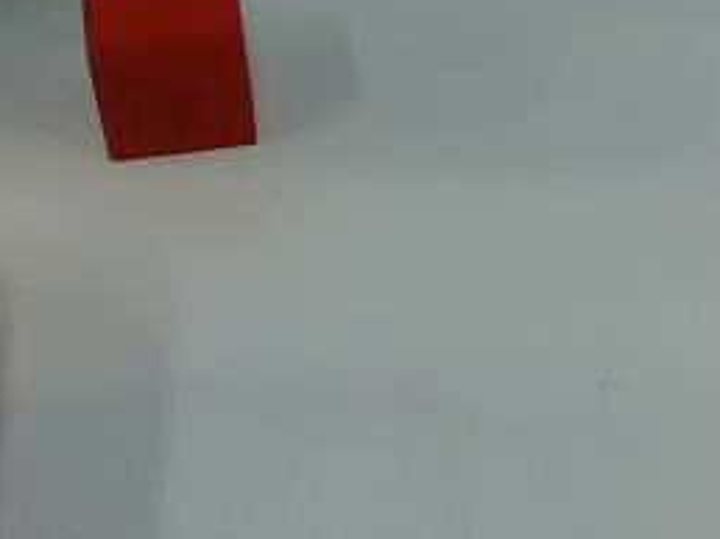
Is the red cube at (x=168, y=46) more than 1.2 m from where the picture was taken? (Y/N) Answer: N
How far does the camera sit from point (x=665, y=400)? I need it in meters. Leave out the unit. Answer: 0.483
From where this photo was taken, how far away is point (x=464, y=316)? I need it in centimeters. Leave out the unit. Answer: 50.8
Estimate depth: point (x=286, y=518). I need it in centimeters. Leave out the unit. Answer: 46.2
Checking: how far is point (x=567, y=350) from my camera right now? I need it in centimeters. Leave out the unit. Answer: 49.7
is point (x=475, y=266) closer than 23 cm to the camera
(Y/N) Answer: N
